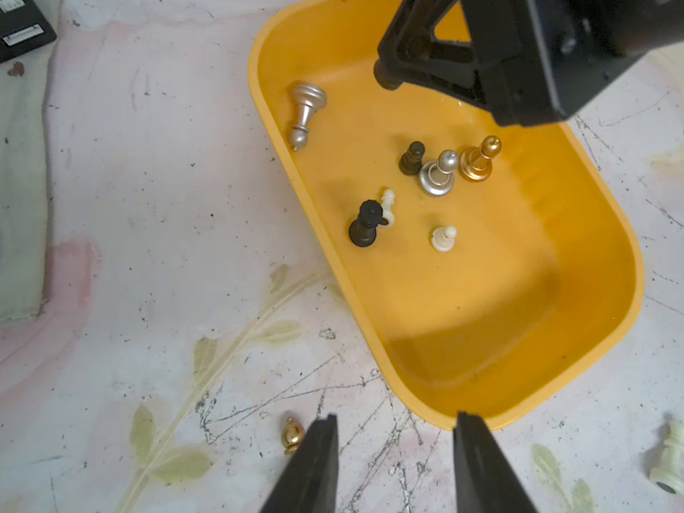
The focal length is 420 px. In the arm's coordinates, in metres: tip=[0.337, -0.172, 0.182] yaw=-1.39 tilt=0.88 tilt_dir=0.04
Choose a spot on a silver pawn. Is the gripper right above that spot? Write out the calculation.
Silver pawn: at (435, 174)
Going straight down, the gripper lands at: (351, 411)
Offset right in the image ≈ 0.051 m
Offset up in the image ≈ 0.138 m
Image right, in the arm's axes = (cos(yaw), sin(yaw)) = (cos(-1.39), sin(-1.39)) = (0.180, -0.984)
Image up, in the arm's axes = (-sin(yaw), cos(yaw)) = (0.984, 0.180)
Move = offset right * image right + offset up * image up = 0.051 * (0.180, -0.984) + 0.138 * (0.984, 0.180) = (0.145, -0.025) m
Goal = tip + move = (0.337, -0.172) + (0.145, -0.025) = (0.482, -0.197) m
Length of the move = sqrt(0.145^2 + (-0.025)^2) = 0.147 m
Lined up (within 0.02 m)? 0.147 >= 0.02, so no
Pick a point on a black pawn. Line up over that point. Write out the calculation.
Black pawn: at (362, 230)
Going straight down, the gripper lands at: (351, 411)
Offset right in the image ≈ 0.002 m
Offset up in the image ≈ 0.097 m
Image right, in the arm's axes = (cos(yaw), sin(yaw)) = (cos(-1.39), sin(-1.39)) = (0.180, -0.984)
Image up, in the arm's axes = (-sin(yaw), cos(yaw)) = (0.984, 0.180)
Move = offset right * image right + offset up * image up = 0.002 * (0.180, -0.984) + 0.097 * (0.984, 0.180) = (0.096, 0.015) m
Goal = tip + move = (0.337, -0.172) + (0.096, 0.015) = (0.433, -0.157) m
Length of the move = sqrt(0.096^2 + 0.015^2) = 0.097 m
Lined up to begin with (within 0.02 m)? 0.097 >= 0.02, so no
